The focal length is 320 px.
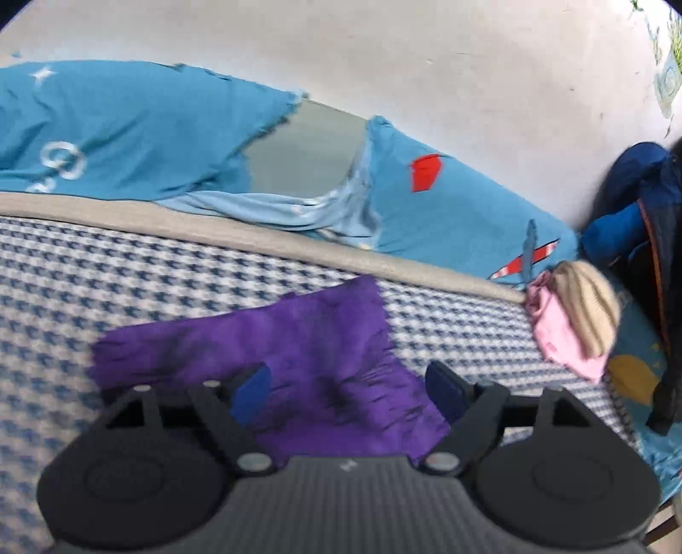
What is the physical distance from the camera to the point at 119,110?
0.242 m

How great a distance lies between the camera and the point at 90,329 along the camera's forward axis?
0.204m

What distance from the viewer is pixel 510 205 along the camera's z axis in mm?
489

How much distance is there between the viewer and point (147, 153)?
28.0 cm

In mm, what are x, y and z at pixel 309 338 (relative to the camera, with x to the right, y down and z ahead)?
(-29, 34, 234)

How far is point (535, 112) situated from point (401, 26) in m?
0.297

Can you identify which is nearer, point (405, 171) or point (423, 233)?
point (405, 171)

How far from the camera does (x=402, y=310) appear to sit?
0.394 meters

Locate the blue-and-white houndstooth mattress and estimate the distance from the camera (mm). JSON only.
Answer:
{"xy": [128, 290], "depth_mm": 246}

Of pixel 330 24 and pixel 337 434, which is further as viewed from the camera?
pixel 330 24

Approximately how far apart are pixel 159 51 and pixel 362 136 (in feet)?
1.010

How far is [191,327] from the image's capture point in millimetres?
193

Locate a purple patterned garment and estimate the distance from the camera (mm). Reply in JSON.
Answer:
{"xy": [299, 354], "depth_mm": 224}

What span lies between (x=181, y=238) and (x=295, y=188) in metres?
0.146

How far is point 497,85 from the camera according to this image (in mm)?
398

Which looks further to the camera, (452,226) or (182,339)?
(452,226)

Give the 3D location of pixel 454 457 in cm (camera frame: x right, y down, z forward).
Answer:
(2.4, 3.7, 6.1)

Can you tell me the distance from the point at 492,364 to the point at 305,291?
0.268 metres

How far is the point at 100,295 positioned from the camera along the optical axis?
0.227 m
